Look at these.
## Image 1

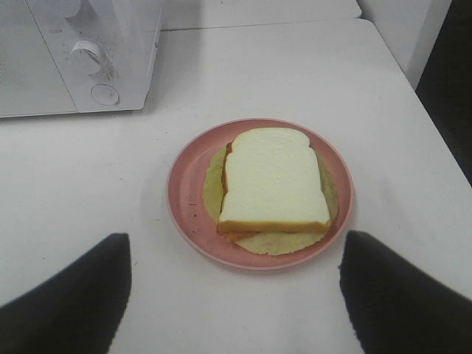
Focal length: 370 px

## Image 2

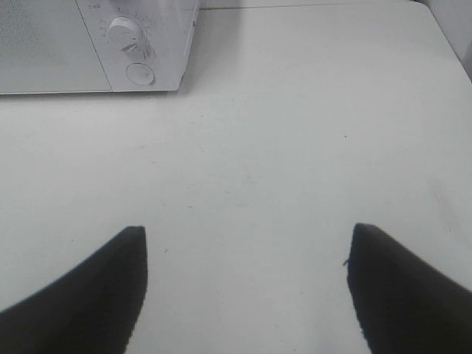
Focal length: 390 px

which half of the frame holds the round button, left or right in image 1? left
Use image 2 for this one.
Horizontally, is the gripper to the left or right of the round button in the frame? right
